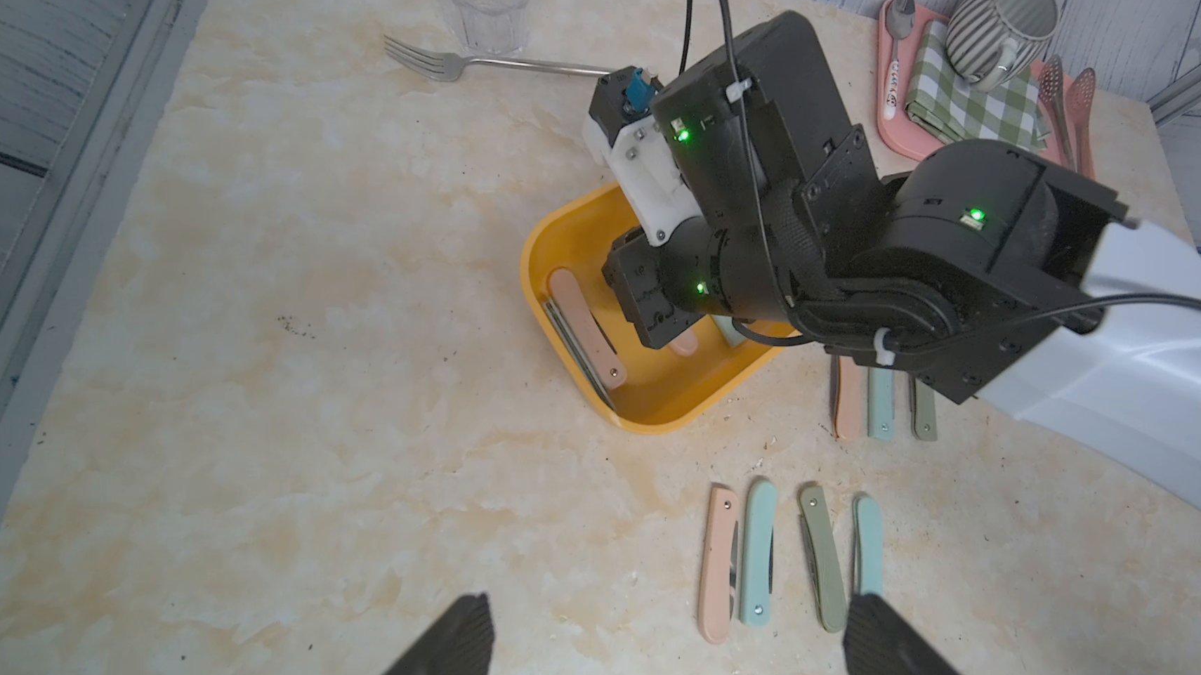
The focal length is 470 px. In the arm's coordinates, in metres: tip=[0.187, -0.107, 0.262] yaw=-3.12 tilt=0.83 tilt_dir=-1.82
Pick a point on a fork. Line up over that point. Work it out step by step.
Fork: at (440, 65)
Where the gripper would land: (548, 532)
Offset right in the picture: about -0.112 m
Offset up in the picture: about 0.346 m
Picture right, in the arm's axes = (cos(yaw), sin(yaw)) = (cos(-3.12), sin(-3.12)) = (-1.000, -0.022)
Picture up, in the arm's axes = (-sin(yaw), cos(yaw)) = (0.022, -1.000)
Move = offset right * picture right + offset up * picture up = -0.112 * (-1.000, -0.022) + 0.346 * (0.022, -1.000) = (0.120, -0.344) m
New position = tip + move = (0.187, -0.107) + (0.120, -0.344) = (0.307, -0.451) m
Distance to move = sqrt(0.120^2 + (-0.344)^2) = 0.364 m
Lined up before moving (within 0.02 m)? 0.364 >= 0.02, so no
